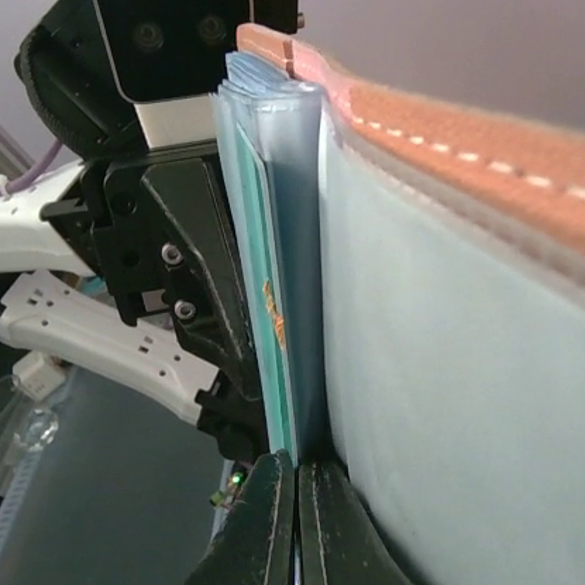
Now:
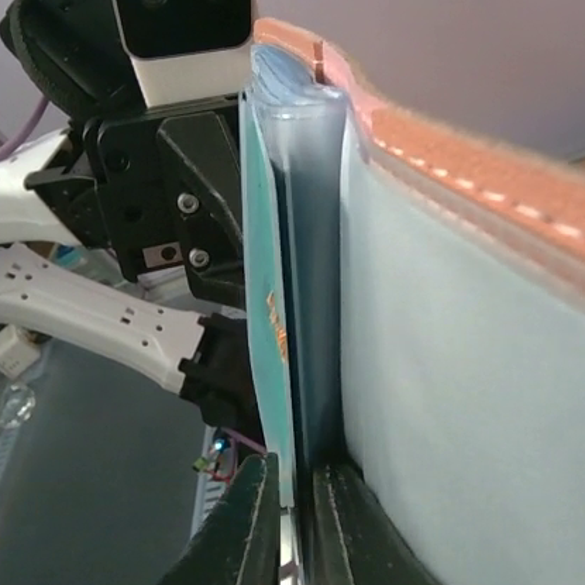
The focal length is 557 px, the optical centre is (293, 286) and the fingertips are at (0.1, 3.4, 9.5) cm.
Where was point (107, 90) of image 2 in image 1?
[118, 126]
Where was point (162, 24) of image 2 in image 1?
[158, 68]
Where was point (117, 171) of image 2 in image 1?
[123, 214]
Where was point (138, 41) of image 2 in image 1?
[133, 85]
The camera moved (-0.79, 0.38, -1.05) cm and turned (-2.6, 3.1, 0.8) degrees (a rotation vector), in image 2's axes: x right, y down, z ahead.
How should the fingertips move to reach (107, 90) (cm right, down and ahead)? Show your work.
Same point in image 1: (118, 126)
Lens distortion: small
Corrected for the turn = (118, 126) rotated by (2.6, -3.1, -0.8) degrees = (79, 98)
Parallax in x = 79 - 107 = -28 px
Pixels from centre = 79 - 293 = -214 px
Depth = (focal length · move right - pixels from centre · move ahead) / parallax = (557 · (-0.79) - (-214) · (-1.05)) / (-28) = (-440.03 - 224.7) / (-28) = -664.73 / (-28) = 23.7 cm
Right of the camera = (x - centre x) · depth / focal length = (107 - 293) · 23.7 / 557 = -7.9 cm
Down from the camera = (y - centre y) · depth / focal length = (90 - 286) · 23.7 / 557 = -8.3 cm
From the fingertips = (right, down, depth) - fingertips = (-7.9, -8.3, 23.7) - (0.1, 3.4, 9.5) = (-8.0, -11.7, 14.2) cm
Would closing now pinch that exact spot? no
